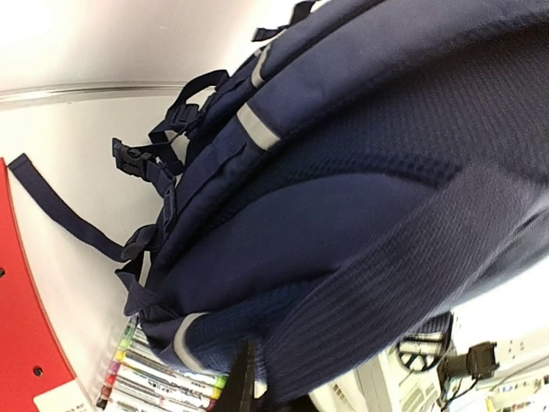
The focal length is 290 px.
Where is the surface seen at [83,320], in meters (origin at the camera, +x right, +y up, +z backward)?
(-0.164, -0.107, -0.211)

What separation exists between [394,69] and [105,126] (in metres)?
0.33

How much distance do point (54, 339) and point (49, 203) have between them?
0.432ft

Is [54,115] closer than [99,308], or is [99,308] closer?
[99,308]

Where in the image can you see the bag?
(343, 215)

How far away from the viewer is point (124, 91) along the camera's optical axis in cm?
37.0

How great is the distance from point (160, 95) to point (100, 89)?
9.5 centimetres

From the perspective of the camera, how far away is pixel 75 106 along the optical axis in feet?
0.99

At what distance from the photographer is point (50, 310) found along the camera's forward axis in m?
0.20

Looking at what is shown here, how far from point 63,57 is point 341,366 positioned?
40.9 centimetres

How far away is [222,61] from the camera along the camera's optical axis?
0.47 metres

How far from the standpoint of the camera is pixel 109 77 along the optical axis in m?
0.35

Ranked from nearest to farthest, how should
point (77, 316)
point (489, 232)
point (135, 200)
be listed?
point (489, 232) → point (77, 316) → point (135, 200)

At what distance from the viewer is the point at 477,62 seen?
0.09m

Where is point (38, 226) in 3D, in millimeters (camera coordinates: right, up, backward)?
(-219, -25, -219)

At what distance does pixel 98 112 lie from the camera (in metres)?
0.32

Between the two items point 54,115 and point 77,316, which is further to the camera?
point 54,115

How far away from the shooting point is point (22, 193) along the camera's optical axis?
22.0 cm
